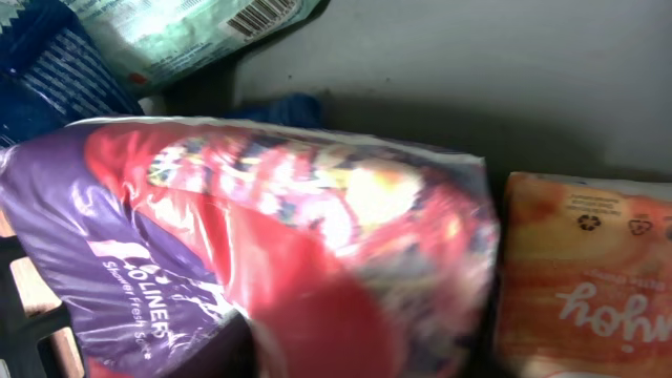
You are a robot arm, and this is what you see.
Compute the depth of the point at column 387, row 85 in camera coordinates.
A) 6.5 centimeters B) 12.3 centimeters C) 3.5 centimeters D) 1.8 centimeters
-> B)
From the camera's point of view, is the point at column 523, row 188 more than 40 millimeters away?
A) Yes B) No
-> A)
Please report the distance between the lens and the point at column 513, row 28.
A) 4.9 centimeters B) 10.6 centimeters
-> B)
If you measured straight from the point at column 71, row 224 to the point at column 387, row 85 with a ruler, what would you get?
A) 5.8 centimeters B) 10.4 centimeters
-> B)
